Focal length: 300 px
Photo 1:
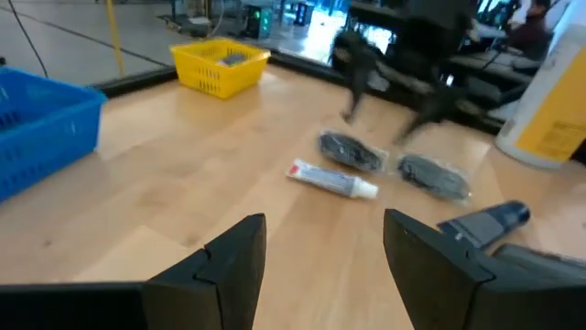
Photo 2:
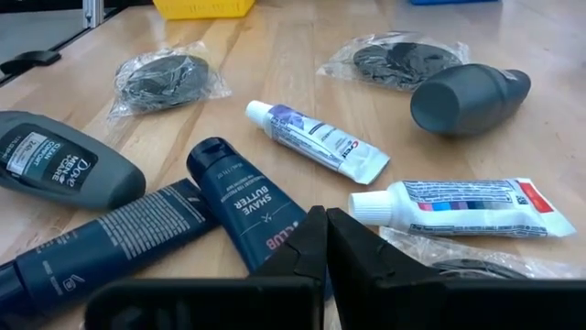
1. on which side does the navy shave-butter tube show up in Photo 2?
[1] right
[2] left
[2]
